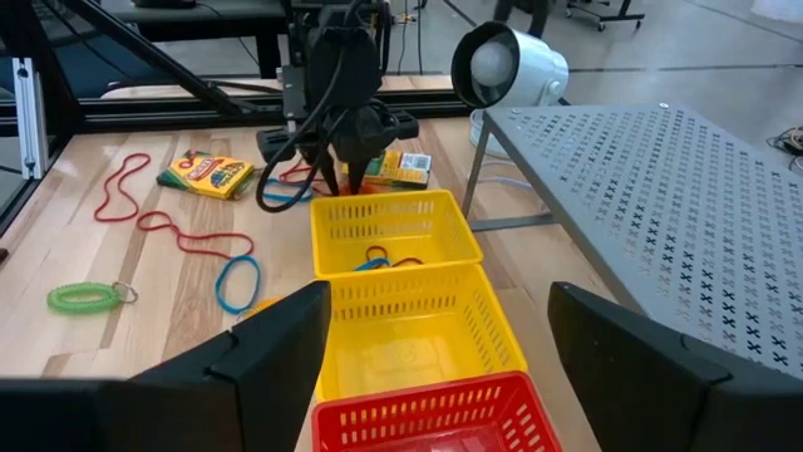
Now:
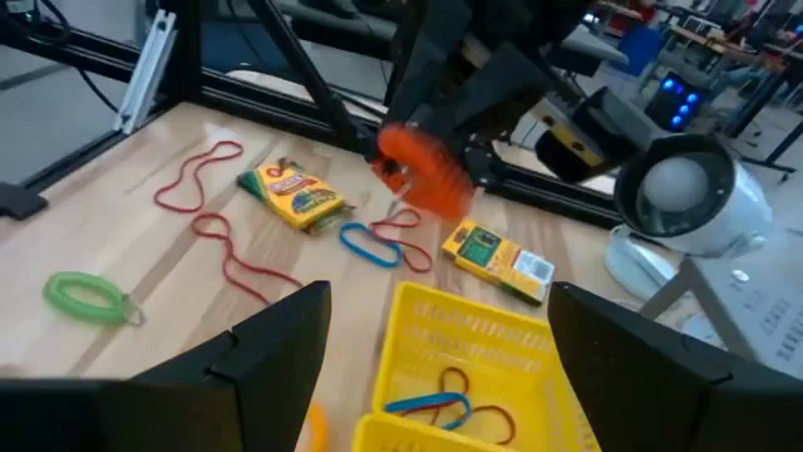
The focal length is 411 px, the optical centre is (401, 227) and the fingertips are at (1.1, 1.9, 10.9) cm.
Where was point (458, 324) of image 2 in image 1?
[365, 215]
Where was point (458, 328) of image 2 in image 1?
[366, 218]
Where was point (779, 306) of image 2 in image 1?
[539, 120]
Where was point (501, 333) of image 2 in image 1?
[399, 210]
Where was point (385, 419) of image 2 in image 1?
[328, 277]
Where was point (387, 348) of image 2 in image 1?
[314, 240]
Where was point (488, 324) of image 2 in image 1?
[387, 207]
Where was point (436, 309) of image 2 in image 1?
[344, 210]
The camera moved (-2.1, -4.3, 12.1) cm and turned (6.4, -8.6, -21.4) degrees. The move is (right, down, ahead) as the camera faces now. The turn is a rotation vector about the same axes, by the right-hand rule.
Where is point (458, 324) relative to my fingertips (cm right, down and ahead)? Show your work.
Same point in image 1: (365, 215)
Lens distortion: small
Without the rotation = (365, 215) rotated by (-6.4, 8.6, 21.4) degrees = (424, 259)
Shift in y = 259 - 324 = -65 px
Pixels from centre = 259 - 227 = 32 px
Depth = (focal length * move down - pixels from centre * move ahead) / shift = (411 * (-4.3) - 32 * 12.1) / (-65) = (-1767.3 - 387.2) / (-65) = -2154.5 / (-65) = 33.1 cm
Right of the camera = (x - centre x) * depth / focal length = (458 - 401) * 33.1 / 411 = 4.6 cm
Down from the camera = (y - centre y) * depth / focal length = (324 - 227) * 33.1 / 411 = 7.8 cm
Offset = (right, down, depth) - fingertips = (4.6, 7.8, 33.1) - (1.1, 1.9, 10.9) = (3.5, 5.9, 22.2) cm
Is that point where the fingertips would close? no
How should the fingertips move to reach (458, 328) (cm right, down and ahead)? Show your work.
Same point in image 1: (366, 218)
Lens distortion: small
Without the rotation = (366, 218) rotated by (-6.4, 8.6, 21.4) degrees = (424, 262)
Shift in y = 262 - 328 = -66 px
Pixels from centre = 262 - 227 = 35 px
Depth = (focal length * move down - pixels from centre * move ahead) / shift = (411 * (-4.3) - 35 * 12.1) / (-66) = (-1767.3 - 423.5) / (-66) = -2190.8 / (-66) = 33.2 cm
Right of the camera = (x - centre x) * depth / focal length = (458 - 401) * 33.2 / 411 = 4.6 cm
Down from the camera = (y - centre y) * depth / focal length = (328 - 227) * 33.2 / 411 = 8.2 cm
Offset = (right, down, depth) - fingertips = (4.6, 8.2, 33.2) - (1.1, 1.9, 10.9) = (3.5, 6.3, 22.3) cm
Is that point where the fingertips would close? no
